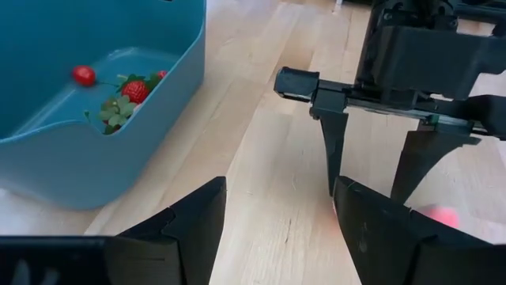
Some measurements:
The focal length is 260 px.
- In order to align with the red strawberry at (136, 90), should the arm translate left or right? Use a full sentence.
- Relative to the gripper, the red strawberry at (136, 90) is on the left.
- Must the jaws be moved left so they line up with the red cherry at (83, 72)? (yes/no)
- Yes.
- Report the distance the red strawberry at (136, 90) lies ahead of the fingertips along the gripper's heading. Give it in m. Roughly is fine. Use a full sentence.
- Along the tool axis, the red strawberry at (136, 90) sits beyond the tool tip by 0.20 m.
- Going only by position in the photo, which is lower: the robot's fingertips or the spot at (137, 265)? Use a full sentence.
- In the photo, the spot at (137, 265) appears lower than the robot's fingertips.
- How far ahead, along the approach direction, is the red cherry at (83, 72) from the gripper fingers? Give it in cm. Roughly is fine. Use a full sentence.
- Measured along the approach axis, the fingertips are short of the red cherry at (83, 72) by 24 cm.
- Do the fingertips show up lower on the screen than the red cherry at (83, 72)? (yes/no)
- Yes.
